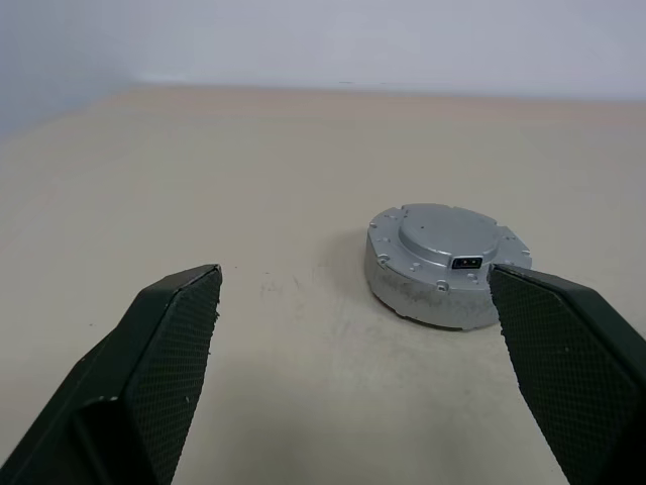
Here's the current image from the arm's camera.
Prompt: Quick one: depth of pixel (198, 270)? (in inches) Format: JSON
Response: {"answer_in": 3.6}

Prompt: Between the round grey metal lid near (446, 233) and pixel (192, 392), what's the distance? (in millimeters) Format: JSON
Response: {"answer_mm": 158}

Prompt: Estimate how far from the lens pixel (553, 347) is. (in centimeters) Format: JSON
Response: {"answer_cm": 7.5}

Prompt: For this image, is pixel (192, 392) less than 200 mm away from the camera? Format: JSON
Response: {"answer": true}

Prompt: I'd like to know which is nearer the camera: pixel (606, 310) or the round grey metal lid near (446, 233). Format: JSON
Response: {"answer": "pixel (606, 310)"}

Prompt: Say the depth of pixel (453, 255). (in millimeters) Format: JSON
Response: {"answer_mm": 189}

